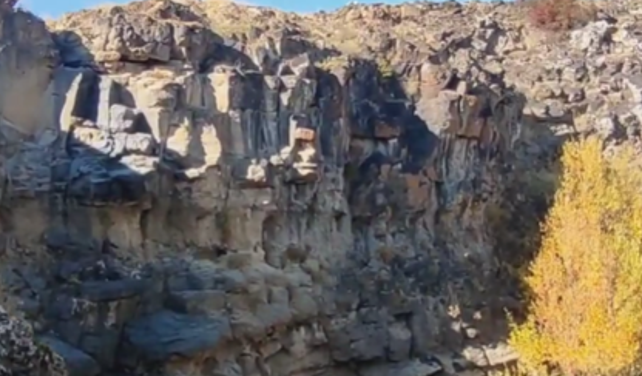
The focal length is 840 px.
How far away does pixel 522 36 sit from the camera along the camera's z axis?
31.0 meters

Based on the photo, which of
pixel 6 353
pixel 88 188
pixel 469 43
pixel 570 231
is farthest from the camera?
pixel 469 43

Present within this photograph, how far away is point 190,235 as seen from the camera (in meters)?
16.5

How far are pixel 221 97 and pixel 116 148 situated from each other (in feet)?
8.80

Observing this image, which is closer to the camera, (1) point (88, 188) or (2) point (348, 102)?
(1) point (88, 188)

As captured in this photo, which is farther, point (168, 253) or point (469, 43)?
point (469, 43)

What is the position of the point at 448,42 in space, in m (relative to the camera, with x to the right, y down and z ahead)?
(4.26, -4.91, 29.03)

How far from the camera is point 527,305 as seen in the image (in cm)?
2082

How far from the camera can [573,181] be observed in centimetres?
2176

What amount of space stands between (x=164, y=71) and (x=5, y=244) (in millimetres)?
4921

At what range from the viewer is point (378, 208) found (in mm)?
20468

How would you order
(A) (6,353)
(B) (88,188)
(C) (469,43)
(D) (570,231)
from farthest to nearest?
(C) (469,43) → (D) (570,231) → (B) (88,188) → (A) (6,353)

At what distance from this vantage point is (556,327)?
19.2 m

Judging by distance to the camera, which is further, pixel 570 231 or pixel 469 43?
pixel 469 43

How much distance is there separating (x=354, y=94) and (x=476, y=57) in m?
9.02

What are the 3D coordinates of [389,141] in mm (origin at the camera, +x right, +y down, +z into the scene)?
(1673, -1151, 21001)

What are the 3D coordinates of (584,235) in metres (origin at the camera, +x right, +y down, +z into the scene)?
(6.08, 1.11, 19.91)

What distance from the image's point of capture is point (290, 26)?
24182 millimetres

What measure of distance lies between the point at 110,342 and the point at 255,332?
2839 mm

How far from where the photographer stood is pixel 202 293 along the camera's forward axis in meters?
15.3

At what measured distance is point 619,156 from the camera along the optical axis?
2468 centimetres

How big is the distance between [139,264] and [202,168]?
238 centimetres

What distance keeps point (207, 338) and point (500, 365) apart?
25.6ft
